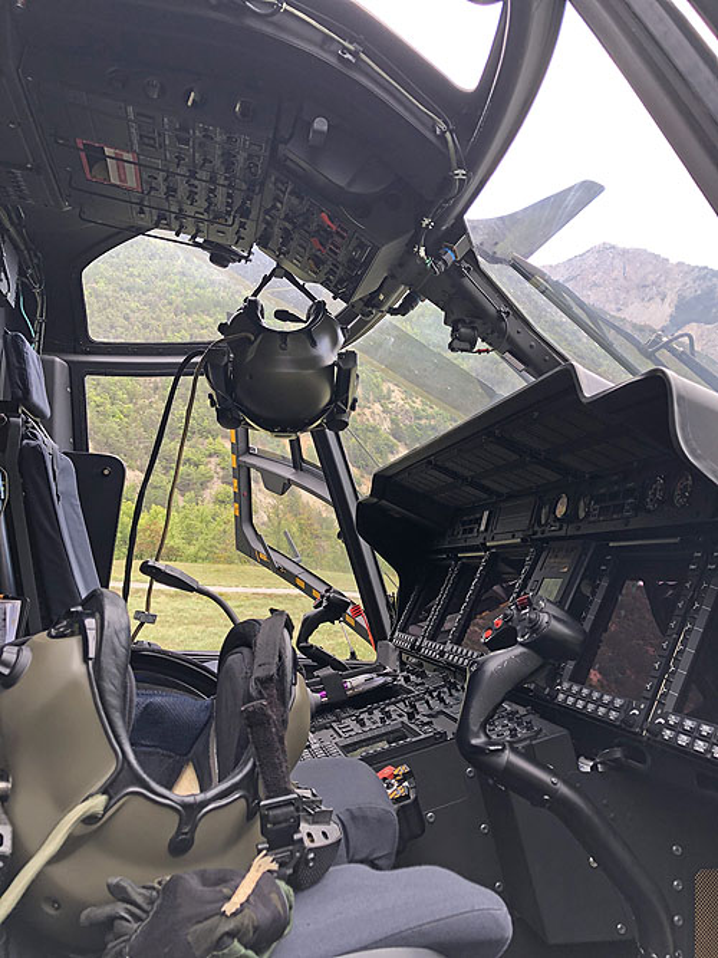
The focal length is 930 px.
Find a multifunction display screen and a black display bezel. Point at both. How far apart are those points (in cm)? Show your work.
Multifunction display screen: at (635, 631), depth ≈ 131.3 cm
Black display bezel: at (596, 625), depth ≈ 135.3 cm
Offset in the image plane ≈ 4.5 cm
Depth offset = 135.3 − 131.3 = 4.0 cm
Total distance = √(offset in the image plane² + depth offset²) = √(4.5² + 4.0²) = 6.0 cm
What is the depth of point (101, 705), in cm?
76.0
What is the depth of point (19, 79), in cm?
138.3
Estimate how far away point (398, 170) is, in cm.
157.9
